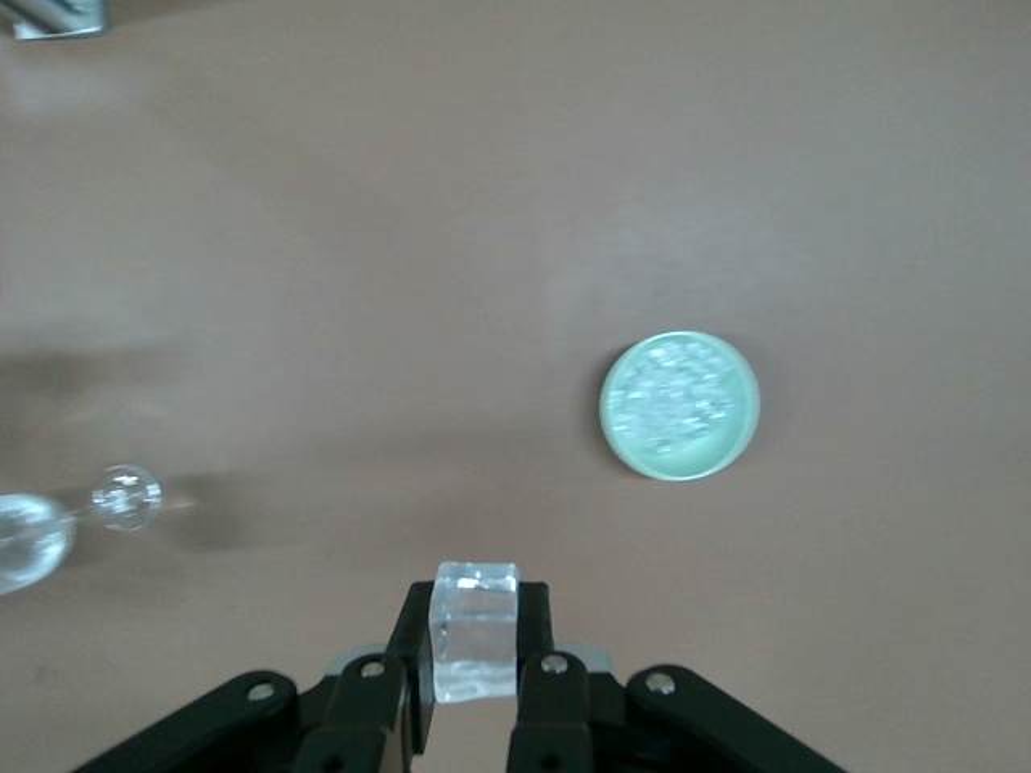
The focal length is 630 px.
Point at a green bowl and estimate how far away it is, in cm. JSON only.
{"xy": [696, 458], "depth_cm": 58.3}
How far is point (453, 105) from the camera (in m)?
0.595
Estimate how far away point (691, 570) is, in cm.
62.3
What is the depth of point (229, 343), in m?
0.628
